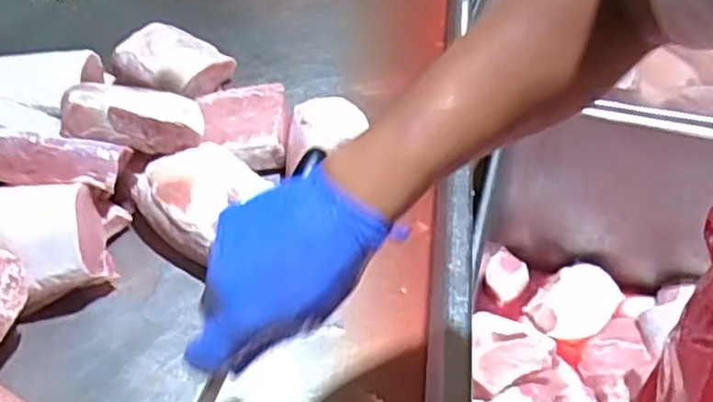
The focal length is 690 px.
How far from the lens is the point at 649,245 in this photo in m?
1.38

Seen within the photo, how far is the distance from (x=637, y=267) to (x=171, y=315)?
1.02 meters

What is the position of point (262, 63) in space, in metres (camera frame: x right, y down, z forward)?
(-0.157, -0.229, 1.129)

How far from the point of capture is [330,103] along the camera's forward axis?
899 mm

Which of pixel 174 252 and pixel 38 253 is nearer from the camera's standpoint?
pixel 38 253

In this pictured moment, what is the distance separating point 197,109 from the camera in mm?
868

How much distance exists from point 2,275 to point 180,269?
0.605ft

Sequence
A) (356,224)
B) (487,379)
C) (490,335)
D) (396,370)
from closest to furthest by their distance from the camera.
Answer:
(356,224) < (396,370) < (487,379) < (490,335)

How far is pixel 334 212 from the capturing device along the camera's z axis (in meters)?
0.39

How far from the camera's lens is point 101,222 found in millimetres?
773

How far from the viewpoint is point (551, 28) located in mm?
403

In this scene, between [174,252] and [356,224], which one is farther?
[174,252]

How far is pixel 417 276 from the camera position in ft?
2.52

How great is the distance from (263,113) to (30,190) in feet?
0.99

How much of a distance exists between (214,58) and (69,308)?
0.45m

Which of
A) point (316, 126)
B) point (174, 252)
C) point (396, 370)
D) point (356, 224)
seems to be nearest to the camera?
point (356, 224)

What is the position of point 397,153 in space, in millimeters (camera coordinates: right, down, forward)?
(23, -28, 392)

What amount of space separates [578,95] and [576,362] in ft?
3.27

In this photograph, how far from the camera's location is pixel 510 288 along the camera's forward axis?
1422 millimetres

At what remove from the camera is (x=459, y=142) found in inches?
15.59

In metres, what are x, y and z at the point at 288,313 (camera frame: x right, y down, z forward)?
(-0.039, 0.063, 0.395)

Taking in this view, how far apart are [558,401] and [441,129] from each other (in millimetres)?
924
